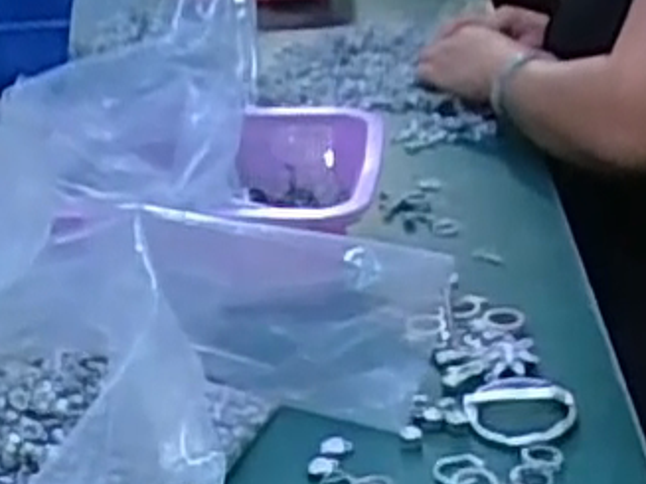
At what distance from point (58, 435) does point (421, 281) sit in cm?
29.3

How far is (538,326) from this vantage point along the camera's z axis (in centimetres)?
69.6

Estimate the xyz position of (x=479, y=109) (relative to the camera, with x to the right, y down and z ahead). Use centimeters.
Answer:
(13.0, -11.0, 98.8)

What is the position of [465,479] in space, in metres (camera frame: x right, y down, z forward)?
(0.071, 0.118, 0.577)

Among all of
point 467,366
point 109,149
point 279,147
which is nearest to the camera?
point 467,366

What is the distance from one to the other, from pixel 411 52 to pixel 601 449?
0.55 meters

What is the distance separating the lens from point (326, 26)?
1184 mm

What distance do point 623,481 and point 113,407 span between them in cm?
25.0

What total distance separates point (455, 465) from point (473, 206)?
0.31 metres

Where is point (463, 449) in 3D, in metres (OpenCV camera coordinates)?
(0.073, 0.107, 0.599)

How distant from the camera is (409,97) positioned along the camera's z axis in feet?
3.44

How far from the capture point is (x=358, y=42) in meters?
1.17

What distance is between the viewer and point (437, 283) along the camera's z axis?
75.5cm

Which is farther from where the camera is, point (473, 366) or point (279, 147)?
point (279, 147)

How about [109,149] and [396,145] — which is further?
[396,145]

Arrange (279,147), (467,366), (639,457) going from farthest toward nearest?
1. (279,147)
2. (467,366)
3. (639,457)

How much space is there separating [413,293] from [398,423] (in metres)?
0.13

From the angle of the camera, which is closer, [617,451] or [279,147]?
[617,451]

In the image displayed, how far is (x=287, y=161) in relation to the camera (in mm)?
910

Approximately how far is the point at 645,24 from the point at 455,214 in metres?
0.18

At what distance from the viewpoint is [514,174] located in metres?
0.91

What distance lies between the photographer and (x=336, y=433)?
62.7 cm

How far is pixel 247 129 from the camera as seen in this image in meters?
0.88
